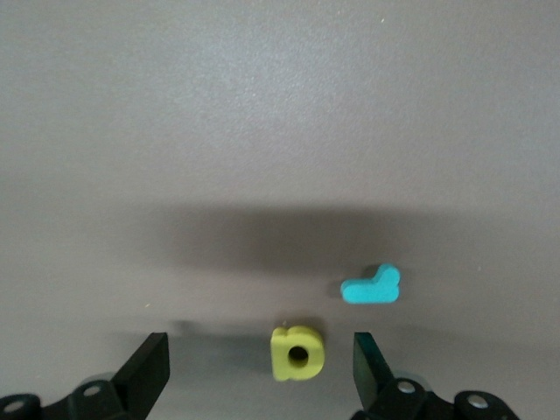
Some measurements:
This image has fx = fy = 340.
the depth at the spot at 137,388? about 0.120 meters
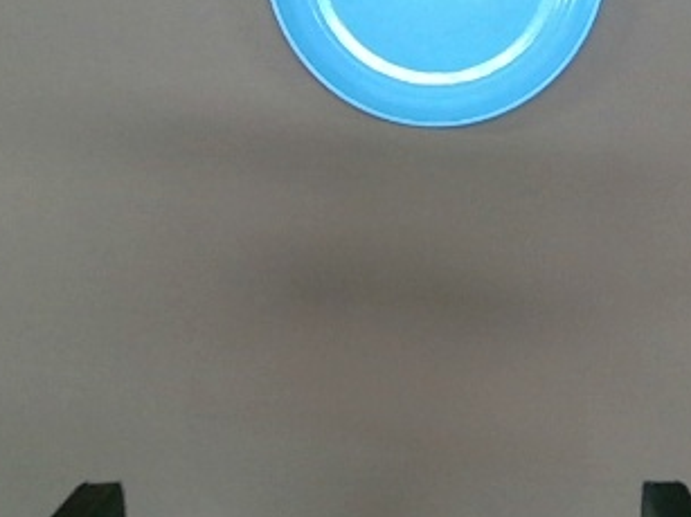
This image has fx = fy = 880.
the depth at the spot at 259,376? about 0.608 meters
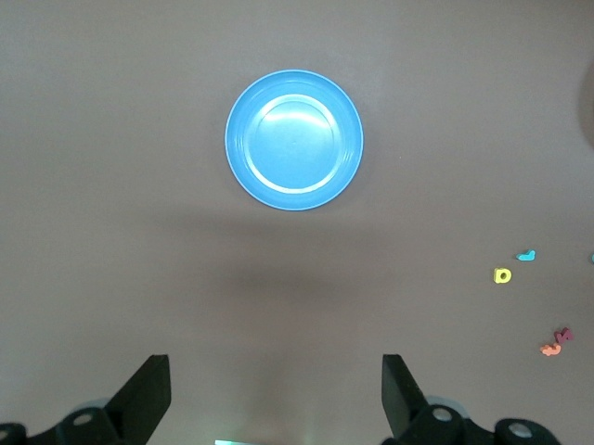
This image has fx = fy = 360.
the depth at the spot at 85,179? about 0.545 meters
